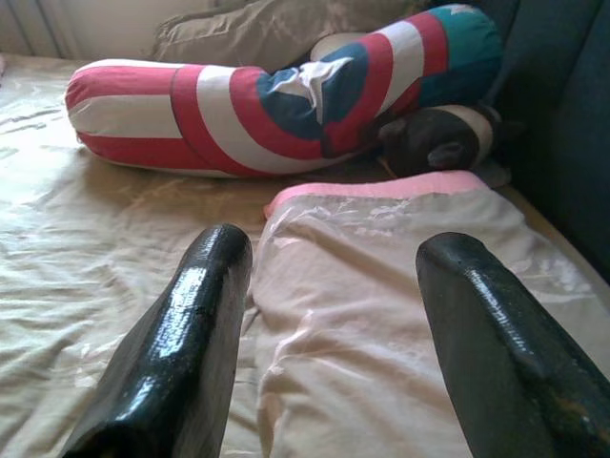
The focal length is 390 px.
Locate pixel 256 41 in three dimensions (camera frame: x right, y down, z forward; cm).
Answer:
(-17.0, -57.2, 117.2)

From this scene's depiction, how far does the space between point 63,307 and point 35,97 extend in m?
0.816

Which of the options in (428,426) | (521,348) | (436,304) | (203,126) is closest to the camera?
(521,348)

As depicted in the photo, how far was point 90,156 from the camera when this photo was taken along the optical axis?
82.1 centimetres

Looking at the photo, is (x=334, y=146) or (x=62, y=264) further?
(x=334, y=146)

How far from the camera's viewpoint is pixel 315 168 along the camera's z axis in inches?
30.25

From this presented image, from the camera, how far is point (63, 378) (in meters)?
0.428

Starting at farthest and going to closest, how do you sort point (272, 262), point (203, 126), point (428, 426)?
point (203, 126) → point (272, 262) → point (428, 426)

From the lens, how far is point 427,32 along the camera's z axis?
71.1 centimetres

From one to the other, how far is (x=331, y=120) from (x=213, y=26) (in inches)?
28.13

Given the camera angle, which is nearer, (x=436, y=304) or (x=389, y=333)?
(x=436, y=304)

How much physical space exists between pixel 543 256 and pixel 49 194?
812 mm

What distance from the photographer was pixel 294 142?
0.701m

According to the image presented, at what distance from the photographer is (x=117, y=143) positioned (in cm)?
71.4

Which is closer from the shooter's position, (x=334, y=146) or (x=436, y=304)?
(x=436, y=304)

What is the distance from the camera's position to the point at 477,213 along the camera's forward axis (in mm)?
532

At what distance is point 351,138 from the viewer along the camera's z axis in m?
0.734

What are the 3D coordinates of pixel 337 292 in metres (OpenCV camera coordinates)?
(0.028, 0.069, 0.426)

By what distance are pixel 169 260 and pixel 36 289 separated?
0.178 m

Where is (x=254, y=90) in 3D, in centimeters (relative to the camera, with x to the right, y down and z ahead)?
(-10.4, -24.6, 68.2)

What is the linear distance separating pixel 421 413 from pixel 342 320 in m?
0.113

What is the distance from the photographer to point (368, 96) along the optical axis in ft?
2.315

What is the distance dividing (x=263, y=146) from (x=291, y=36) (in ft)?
2.057
